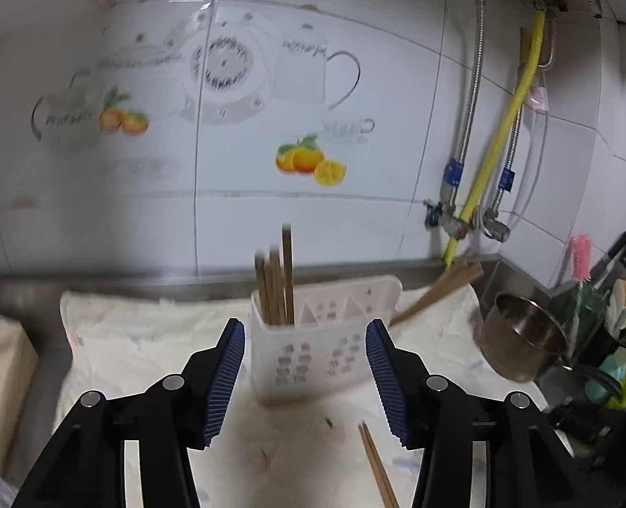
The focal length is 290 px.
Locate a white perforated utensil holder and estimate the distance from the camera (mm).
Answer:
(321, 338), 296 mm

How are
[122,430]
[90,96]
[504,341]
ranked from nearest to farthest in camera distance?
[122,430], [90,96], [504,341]

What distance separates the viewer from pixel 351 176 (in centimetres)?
40.2

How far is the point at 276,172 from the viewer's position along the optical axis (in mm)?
364

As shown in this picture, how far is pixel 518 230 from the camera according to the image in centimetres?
56.3

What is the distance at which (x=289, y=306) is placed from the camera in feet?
0.830

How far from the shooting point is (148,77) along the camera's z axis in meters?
0.251

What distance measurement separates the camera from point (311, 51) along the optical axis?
11.76 inches

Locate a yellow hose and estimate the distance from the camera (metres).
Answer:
(493, 152), 0.405 metres

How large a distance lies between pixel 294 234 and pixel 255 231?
0.057 meters

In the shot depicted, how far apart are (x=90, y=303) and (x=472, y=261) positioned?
0.680 meters

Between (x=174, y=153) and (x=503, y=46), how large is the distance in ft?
1.951

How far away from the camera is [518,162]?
1.662 ft

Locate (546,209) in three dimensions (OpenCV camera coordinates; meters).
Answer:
(0.507, -0.095, 0.483)

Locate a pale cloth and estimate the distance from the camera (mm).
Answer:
(150, 363), 340 mm

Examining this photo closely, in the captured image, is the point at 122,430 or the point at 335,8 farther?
the point at 335,8

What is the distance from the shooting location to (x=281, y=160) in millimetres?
358

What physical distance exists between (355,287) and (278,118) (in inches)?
9.17

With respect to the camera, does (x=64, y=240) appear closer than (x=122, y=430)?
No

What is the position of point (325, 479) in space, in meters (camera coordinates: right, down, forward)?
(0.016, 0.249, 0.254)

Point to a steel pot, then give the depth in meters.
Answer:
(523, 338), 0.366 meters
